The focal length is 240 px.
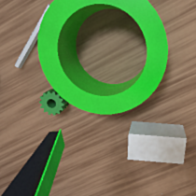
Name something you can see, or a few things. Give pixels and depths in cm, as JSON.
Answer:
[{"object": "block", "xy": [157, 142], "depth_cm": 22.7}, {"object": "gear", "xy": [51, 104], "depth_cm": 26.9}]

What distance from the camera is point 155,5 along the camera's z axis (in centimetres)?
22.4

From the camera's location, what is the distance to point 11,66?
27.8 cm

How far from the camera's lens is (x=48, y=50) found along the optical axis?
21.2 cm

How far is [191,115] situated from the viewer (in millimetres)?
244
